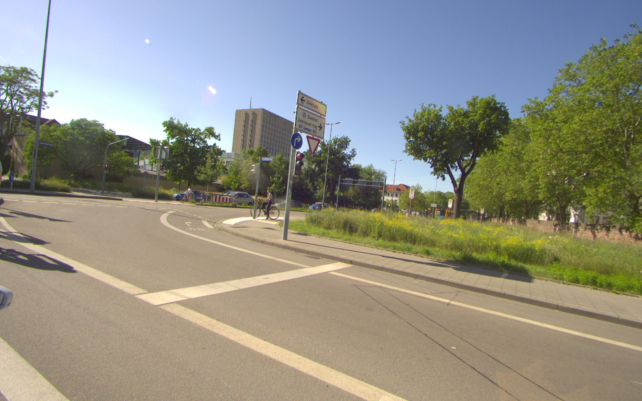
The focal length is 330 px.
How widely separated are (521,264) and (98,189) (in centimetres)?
4606

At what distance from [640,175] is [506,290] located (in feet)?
83.7

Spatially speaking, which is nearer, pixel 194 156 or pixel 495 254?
pixel 495 254

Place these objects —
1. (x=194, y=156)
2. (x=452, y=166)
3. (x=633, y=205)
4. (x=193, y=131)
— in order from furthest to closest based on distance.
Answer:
(x=193, y=131)
(x=194, y=156)
(x=633, y=205)
(x=452, y=166)

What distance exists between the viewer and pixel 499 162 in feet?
147

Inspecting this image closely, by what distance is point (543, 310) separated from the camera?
22.7ft

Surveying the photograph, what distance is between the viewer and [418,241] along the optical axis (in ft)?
43.8

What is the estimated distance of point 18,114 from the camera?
53053 millimetres

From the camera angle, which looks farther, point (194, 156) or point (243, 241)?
point (194, 156)

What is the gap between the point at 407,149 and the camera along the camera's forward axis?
26.3 metres

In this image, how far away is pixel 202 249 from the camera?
29.7 ft

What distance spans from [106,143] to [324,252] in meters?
39.1

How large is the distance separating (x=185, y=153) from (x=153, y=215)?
1520 inches

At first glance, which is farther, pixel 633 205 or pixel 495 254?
pixel 633 205

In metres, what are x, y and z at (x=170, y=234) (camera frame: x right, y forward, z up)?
(-5.12, 11.07, -0.80)

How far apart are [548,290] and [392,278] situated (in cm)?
400

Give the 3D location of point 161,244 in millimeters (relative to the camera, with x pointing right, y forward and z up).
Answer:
(-4411, 9035, -916)

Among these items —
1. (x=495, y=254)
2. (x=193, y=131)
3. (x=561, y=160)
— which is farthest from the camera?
(x=193, y=131)

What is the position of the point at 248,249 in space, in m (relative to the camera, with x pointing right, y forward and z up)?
(-2.25, 10.10, -1.18)

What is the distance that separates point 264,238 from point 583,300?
9.40 m

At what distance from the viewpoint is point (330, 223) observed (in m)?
15.6

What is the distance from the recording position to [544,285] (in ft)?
29.1

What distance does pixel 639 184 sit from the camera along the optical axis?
24209 millimetres
